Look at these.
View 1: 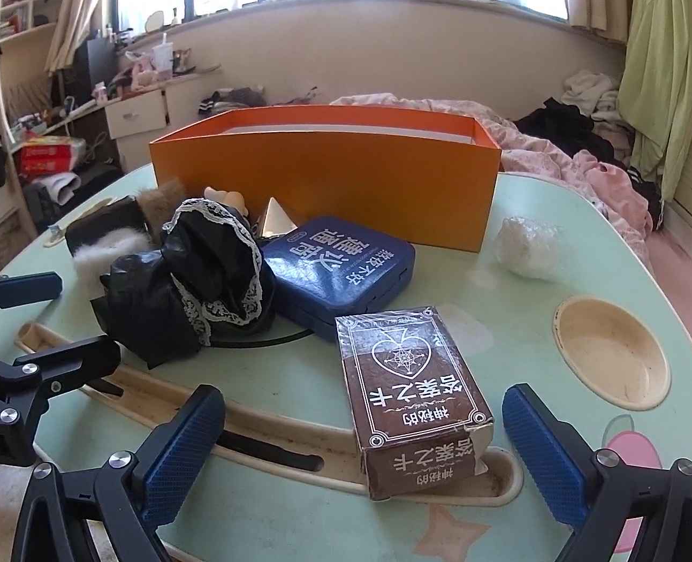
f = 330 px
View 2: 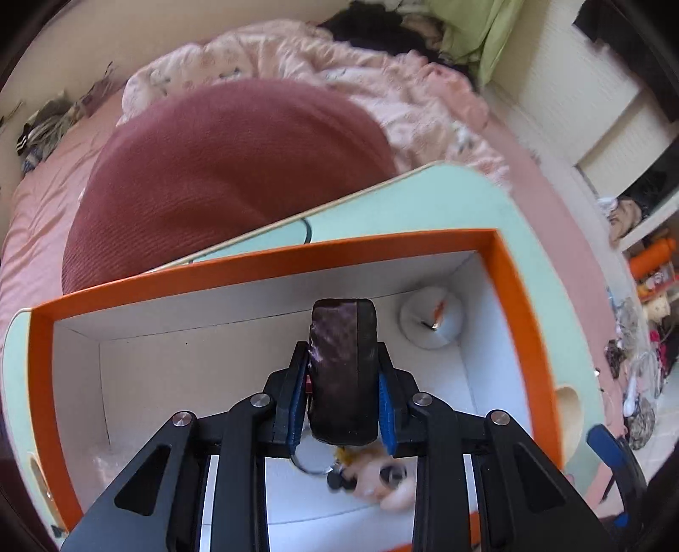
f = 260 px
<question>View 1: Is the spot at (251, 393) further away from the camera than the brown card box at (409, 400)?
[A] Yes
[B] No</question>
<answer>[A] Yes</answer>
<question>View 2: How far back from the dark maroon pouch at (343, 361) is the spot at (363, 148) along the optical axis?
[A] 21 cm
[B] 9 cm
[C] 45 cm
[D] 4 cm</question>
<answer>[B] 9 cm</answer>
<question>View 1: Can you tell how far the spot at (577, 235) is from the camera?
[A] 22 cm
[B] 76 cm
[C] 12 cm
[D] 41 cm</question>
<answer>[A] 22 cm</answer>
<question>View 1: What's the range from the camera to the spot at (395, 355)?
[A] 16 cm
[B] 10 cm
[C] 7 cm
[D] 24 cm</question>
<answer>[B] 10 cm</answer>
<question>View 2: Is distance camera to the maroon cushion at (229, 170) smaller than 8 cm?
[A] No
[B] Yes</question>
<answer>[A] No</answer>
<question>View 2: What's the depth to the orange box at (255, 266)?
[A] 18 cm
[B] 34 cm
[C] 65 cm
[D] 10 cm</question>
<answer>[D] 10 cm</answer>
